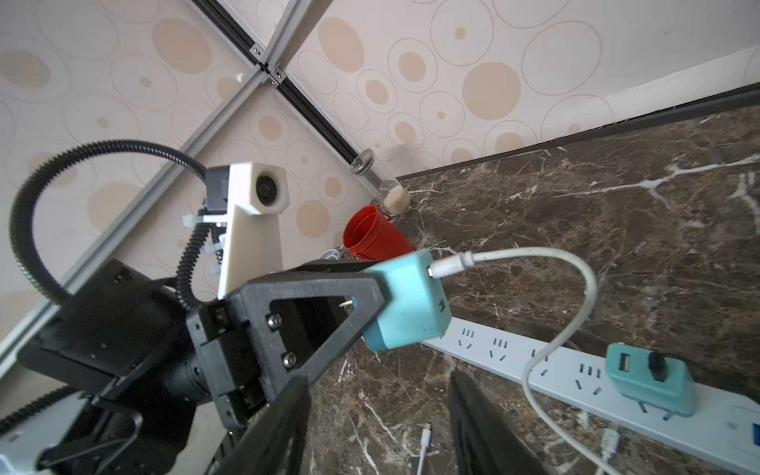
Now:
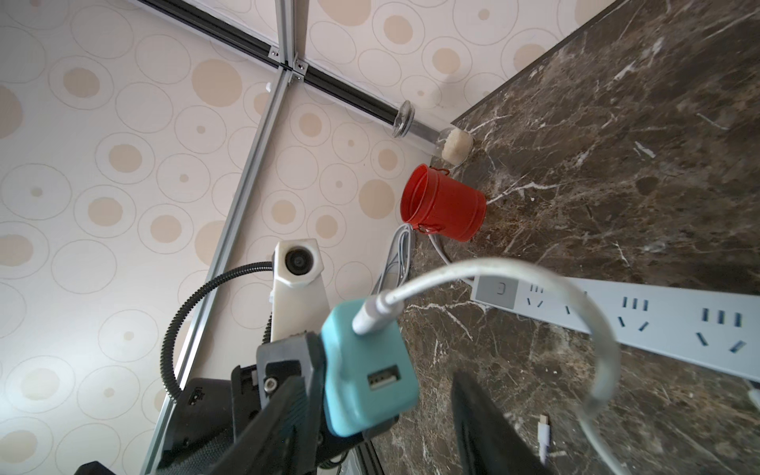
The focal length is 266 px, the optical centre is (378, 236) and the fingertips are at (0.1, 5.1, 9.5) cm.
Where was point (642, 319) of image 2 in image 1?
[502, 353]
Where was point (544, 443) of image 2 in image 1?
[425, 445]
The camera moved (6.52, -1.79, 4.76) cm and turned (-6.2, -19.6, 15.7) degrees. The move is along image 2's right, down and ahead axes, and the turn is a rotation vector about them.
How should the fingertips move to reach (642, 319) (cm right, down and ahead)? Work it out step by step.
Match in image 1: (502, 353)
Lens distortion: small, but non-square pixels can throw off triangulation
Depth by eye ~ 19.2 cm
Right of the camera ~ 19.1 cm
Down from the camera ~ 5.6 cm
Offset = (right, down, depth) - fingertips = (19.1, 5.6, 19.2) - (0.1, 5.1, 9.5) = (19.0, 0.5, 9.7) cm
Would closing now pinch that exact spot? no
